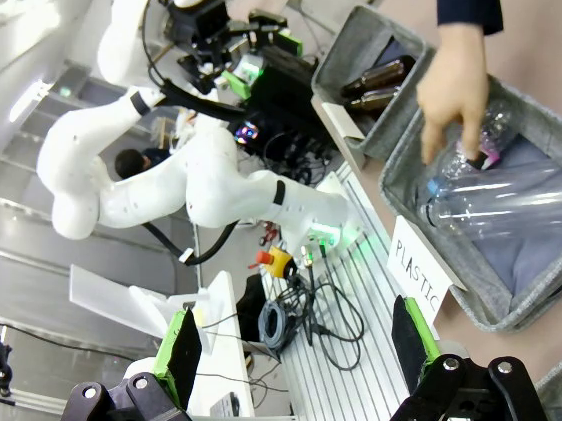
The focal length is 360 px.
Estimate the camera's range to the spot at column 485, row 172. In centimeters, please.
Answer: 45.2 cm
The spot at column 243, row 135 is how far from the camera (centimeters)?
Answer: 261.1 cm
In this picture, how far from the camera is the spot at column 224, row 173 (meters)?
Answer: 0.717 m
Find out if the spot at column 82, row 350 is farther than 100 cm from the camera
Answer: Yes
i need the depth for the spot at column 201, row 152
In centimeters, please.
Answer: 71.3 cm
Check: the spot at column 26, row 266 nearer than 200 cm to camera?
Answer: No
